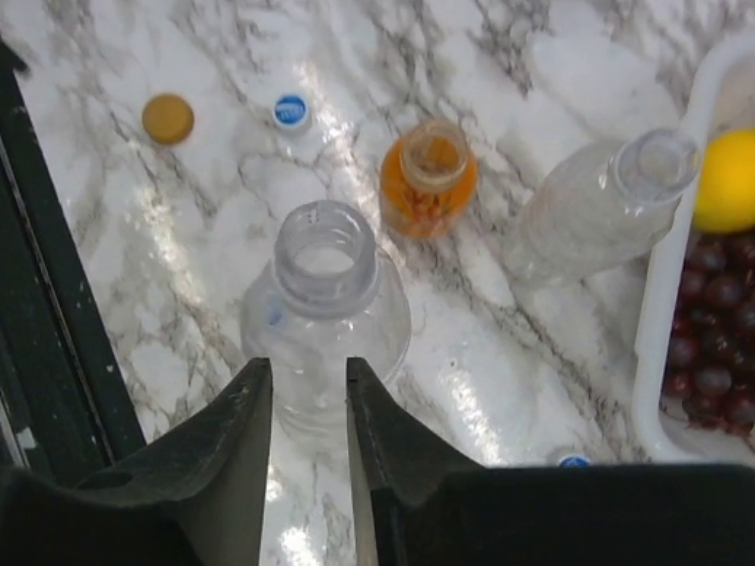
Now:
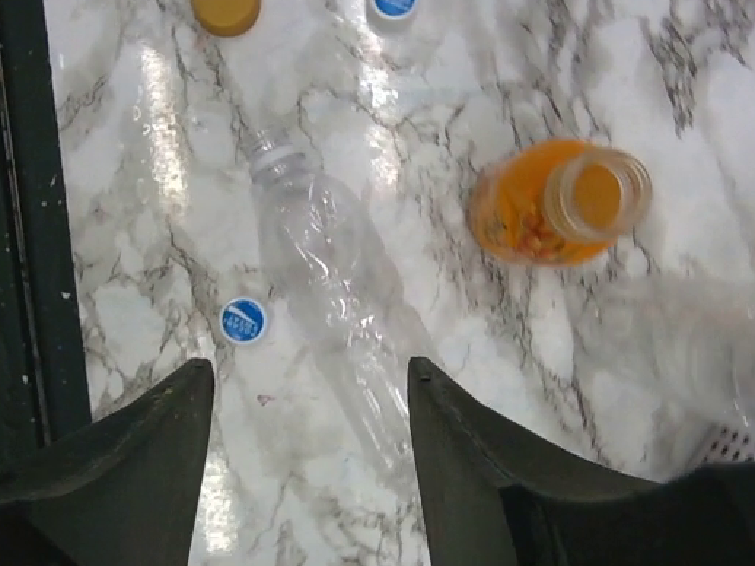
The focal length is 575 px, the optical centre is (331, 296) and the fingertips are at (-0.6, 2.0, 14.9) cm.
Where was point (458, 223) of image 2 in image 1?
[379, 218]
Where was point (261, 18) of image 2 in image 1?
[196, 122]
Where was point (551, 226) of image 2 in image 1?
[420, 190]
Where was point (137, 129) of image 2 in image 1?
[131, 227]
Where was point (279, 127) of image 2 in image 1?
[230, 192]
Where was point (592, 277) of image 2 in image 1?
[501, 222]
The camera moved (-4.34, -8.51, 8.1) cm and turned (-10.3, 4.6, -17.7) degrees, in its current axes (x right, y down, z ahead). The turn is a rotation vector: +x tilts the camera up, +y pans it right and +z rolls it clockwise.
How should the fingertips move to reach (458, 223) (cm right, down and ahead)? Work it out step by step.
Match in image 1: (379, 218)
Lens distortion: small
Corrected for the turn = (379, 218) rotated by (10.3, -4.6, 17.7) degrees = (373, 123)
Disparity in y = 123 - 223 = -100 px
Pixels from centre = 123 - 296 = -173 px
Depth = (focal length × move down - pixels from centre × move ahead) / disparity = (575 × (-8.51) - (-173) × 8.1) / (-100) = (-4893.25 - (-1401.3)) / (-100) = -3491.95 / (-100) = 34.9 cm
Right of the camera = (x - centre x) × depth / focal length = (458 - 331) × 34.9 / 575 = 7.7 cm
Down from the camera = (y - centre y) × depth / focal length = (223 - 296) × 34.9 / 575 = -4.4 cm
Offset = (right, down, depth) - fingertips = (7.7, -4.4, 34.9) - (-0.6, 2.0, 14.9) = (8.3, -6.4, 20.0) cm
Between the fingers? no
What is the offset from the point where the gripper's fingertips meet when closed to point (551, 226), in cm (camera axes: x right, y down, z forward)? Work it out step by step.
Match in image 1: (420, 190)
Lens distortion: small
Corrected for the turn = (420, 190) rotated by (10.3, -4.6, 17.7) degrees = (422, 109)
Disparity in x = 422 - 551 = -129 px
Pixels from centre = 422 - 331 = 91 px
Depth = (focal length × move right - pixels from centre × move ahead) / disparity = (575 × (-4.34) - 91 × 8.1) / (-129) = (-2495.5 - 737.1) / (-129) = -3232.6 / (-129) = 25.1 cm
Right of the camera = (x - centre x) × depth / focal length = (551 - 331) × 25.1 / 575 = 9.6 cm
Down from the camera = (y - centre y) × depth / focal length = (226 - 296) × 25.1 / 575 = -3.1 cm
Offset = (right, down, depth) - fingertips = (9.6, -3.1, 25.1) - (-0.6, 2.0, 14.9) = (10.2, -5.1, 10.2) cm
Between the fingers? no
